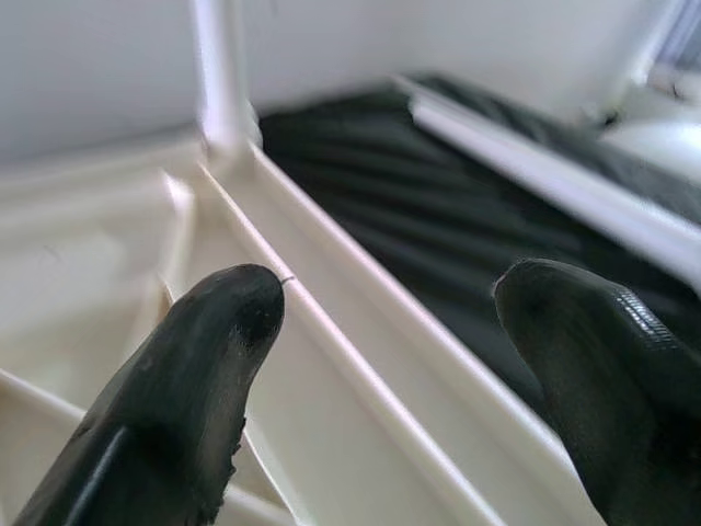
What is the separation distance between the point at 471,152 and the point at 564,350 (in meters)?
0.47

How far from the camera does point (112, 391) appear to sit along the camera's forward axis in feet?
0.20

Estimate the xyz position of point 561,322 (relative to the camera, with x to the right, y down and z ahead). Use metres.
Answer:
(0.036, 0.011, 0.078)

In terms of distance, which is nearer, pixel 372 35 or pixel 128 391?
pixel 128 391

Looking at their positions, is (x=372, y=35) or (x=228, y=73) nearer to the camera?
(x=228, y=73)

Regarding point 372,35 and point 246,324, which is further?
point 372,35

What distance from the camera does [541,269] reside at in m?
0.09

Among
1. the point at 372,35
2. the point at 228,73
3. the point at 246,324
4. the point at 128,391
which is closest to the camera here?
the point at 128,391

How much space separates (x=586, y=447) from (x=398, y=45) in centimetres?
79.3

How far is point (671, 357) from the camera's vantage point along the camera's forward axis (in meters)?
0.06

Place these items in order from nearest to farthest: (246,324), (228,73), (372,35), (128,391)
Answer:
(128,391) → (246,324) → (228,73) → (372,35)

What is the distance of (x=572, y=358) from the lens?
2.97 inches

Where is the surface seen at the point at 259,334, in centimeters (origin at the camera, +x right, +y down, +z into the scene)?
(-1.9, 1.4, 8.8)

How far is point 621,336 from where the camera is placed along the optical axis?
6.6cm

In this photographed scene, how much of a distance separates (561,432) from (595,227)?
40.5cm

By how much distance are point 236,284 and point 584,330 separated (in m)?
0.06

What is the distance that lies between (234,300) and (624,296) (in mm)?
66

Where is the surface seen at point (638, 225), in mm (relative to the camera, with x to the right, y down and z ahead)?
(258, -34, 402)

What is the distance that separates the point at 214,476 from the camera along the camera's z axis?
6.8cm

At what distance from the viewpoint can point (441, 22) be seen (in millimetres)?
764

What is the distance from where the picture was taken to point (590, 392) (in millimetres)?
71

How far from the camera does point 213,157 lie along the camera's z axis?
1.263 ft
